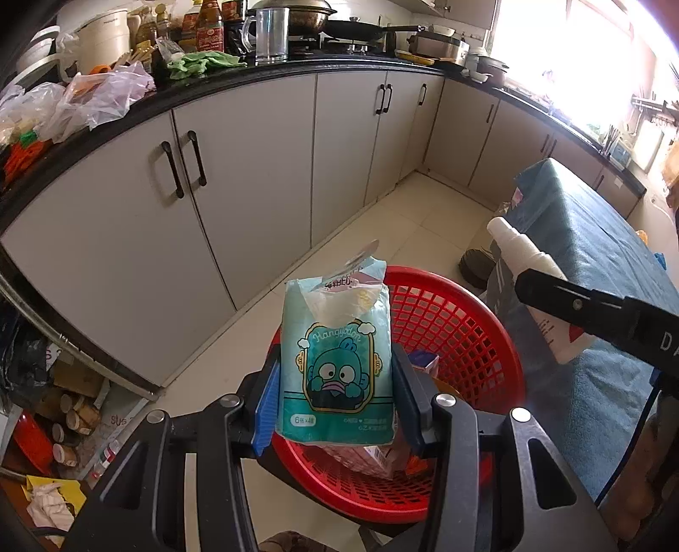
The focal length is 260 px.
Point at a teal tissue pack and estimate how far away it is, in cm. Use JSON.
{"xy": [335, 332], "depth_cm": 10.7}
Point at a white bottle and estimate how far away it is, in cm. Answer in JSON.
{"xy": [559, 330], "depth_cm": 9.3}
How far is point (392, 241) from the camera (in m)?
1.20
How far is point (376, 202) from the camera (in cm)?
134.5
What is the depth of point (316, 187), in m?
0.83
